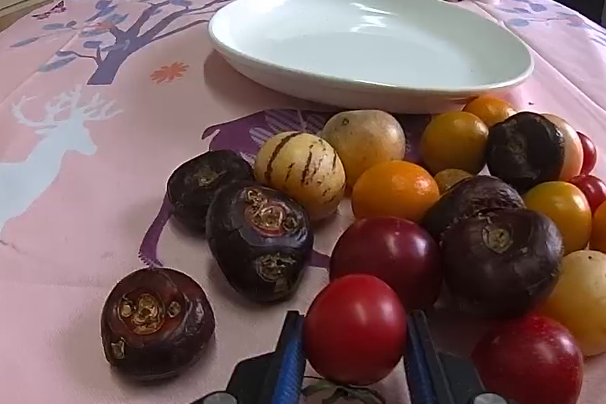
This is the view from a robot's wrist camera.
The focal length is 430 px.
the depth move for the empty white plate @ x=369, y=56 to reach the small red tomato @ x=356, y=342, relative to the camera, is closer
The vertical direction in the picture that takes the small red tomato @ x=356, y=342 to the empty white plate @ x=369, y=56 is up.
